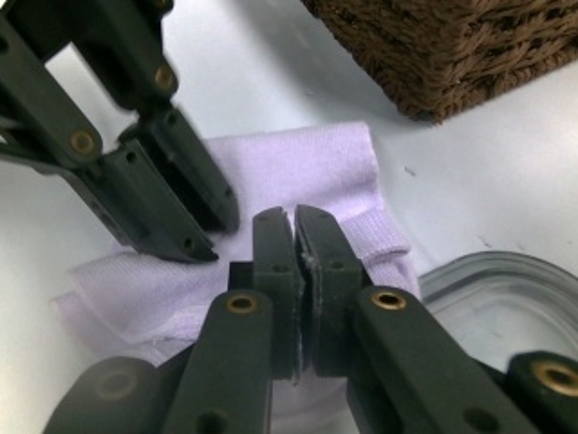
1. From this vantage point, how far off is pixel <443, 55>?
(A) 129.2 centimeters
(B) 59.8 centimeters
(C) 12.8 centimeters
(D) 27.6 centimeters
(C) 12.8 centimeters
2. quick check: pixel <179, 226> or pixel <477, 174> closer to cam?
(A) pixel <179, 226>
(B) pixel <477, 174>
(A) pixel <179, 226>
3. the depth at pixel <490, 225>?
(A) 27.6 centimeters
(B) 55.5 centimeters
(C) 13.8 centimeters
(C) 13.8 centimeters
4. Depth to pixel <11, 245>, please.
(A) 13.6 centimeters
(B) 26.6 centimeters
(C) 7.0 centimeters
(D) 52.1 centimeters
(A) 13.6 centimeters
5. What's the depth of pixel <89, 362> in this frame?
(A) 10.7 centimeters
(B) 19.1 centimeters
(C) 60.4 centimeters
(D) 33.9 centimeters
(A) 10.7 centimeters
